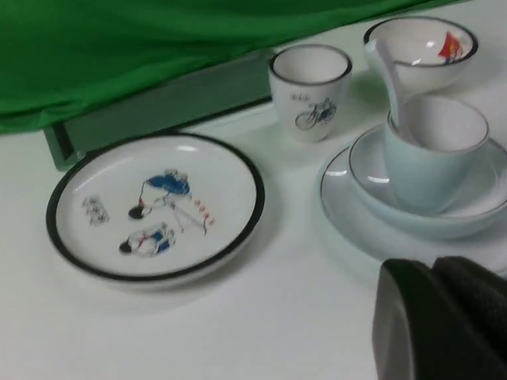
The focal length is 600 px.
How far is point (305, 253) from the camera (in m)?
0.482
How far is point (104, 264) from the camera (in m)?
0.481
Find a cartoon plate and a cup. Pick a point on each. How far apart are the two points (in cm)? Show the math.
Cartoon plate: at (157, 202), depth ~ 53.6 cm
Cup: at (310, 69), depth ~ 58.8 cm
Gap in the image plane ~ 19.5 cm
Depth gap = 58.8 - 53.6 = 5.2 cm
Distance = sqrt(gap in the image plane**2 + depth gap**2) = sqrt(19.5**2 + 5.2**2) = 20.2 cm
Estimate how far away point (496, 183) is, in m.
0.474
